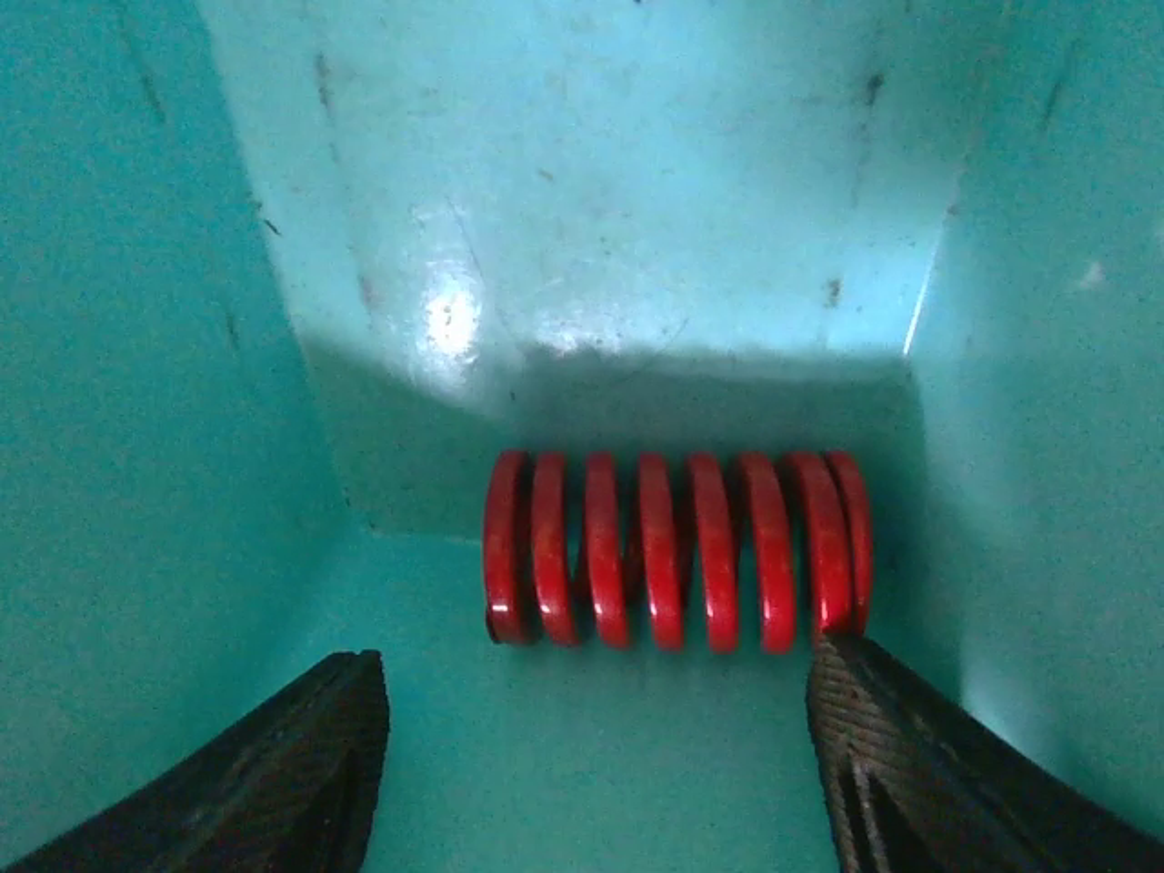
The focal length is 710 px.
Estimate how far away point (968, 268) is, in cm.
8.5
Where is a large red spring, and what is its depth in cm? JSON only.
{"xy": [641, 550], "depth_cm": 9.6}
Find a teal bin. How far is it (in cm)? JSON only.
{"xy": [333, 253], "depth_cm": 9.7}
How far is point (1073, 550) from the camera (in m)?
0.067
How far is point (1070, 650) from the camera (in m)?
0.067
